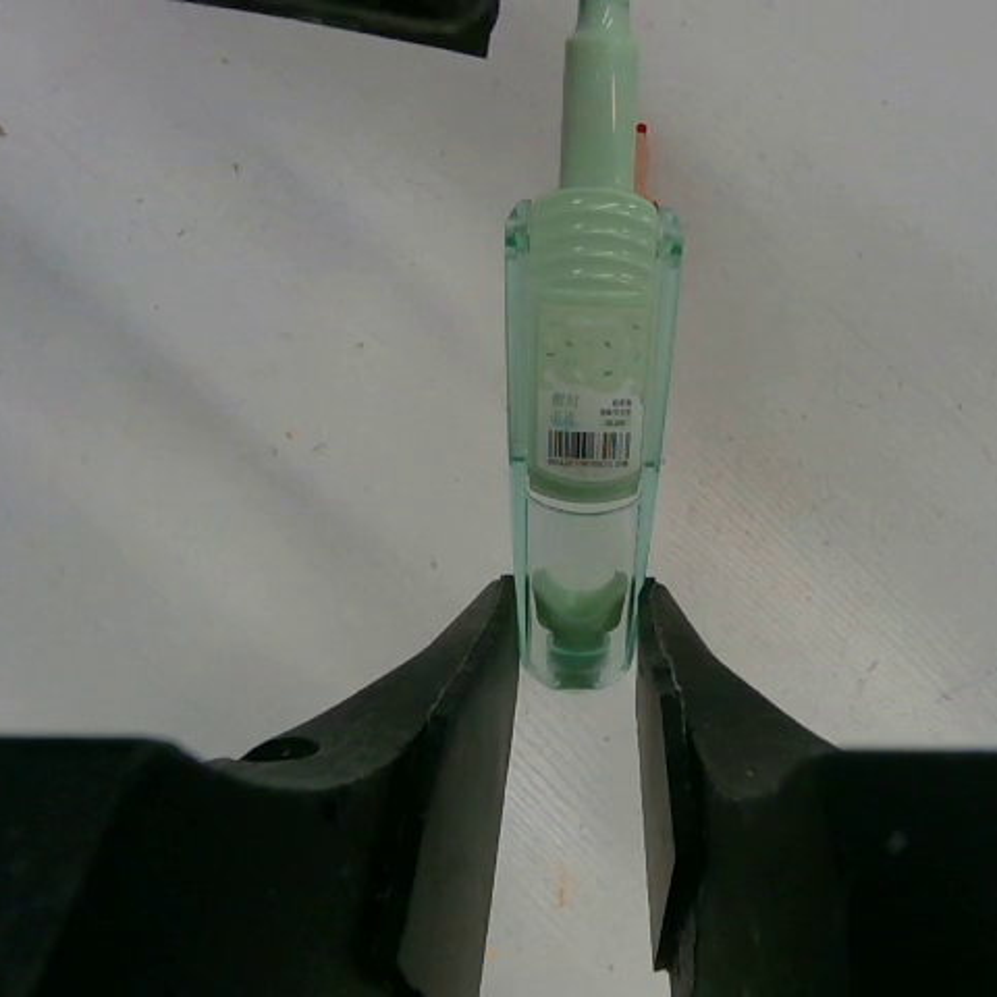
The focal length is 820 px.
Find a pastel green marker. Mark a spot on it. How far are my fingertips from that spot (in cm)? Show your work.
Where the fingertips would meet: pixel (578, 601), depth: about 14.9 cm
Pastel green marker: pixel (593, 250), depth: about 11.7 cm
Ahead = object depth - fingertip depth = 11.7 - 14.9 = -3.2 cm
Right of the fingertips: about 0.3 cm
Down from the fingertips: about -5.4 cm
Distance = sqrt(ahead^2 + right^2 + down^2) = sqrt((-3.2)^2 + 0.3^2 + (-5.4)^2) = 6.3 cm
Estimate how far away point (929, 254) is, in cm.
32.7
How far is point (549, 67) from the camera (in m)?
0.338
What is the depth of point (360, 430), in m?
0.330
